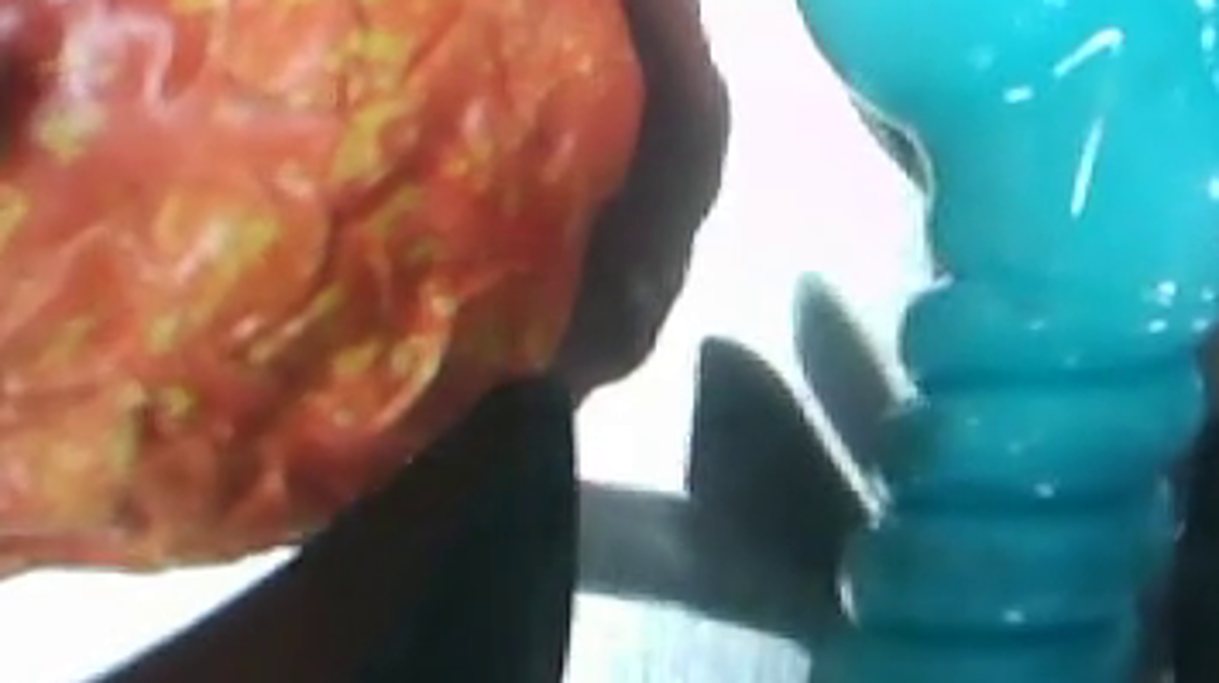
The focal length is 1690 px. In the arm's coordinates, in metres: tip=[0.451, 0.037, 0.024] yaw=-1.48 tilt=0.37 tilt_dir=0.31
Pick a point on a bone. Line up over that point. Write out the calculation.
Bone: pixel (1045, 502)
Where the gripper would land: (875, 538)
Offset right in the image: about 0.012 m
Offset up in the image: about 0.004 m
Image right, in the arm's axes = (cos(yaw), sin(yaw)) = (cos(-1.48), sin(-1.48)) = (0.091, -0.996)
Image up, in the arm's axes = (-sin(yaw), cos(yaw)) = (0.996, 0.091)
Move = offset right * image right + offset up * image up = 0.012 * (0.091, -0.996) + 0.004 * (0.996, 0.091) = (0.005, -0.012) m
Goal = tip + move = (0.451, 0.037) + (0.005, -0.012) = (0.456, 0.025) m
Length of the move = sqrt(0.005^2 + (-0.012)^2) = 0.013 m
Already lined up (within 0.02 m)? 0.013 < 0.02, so yes
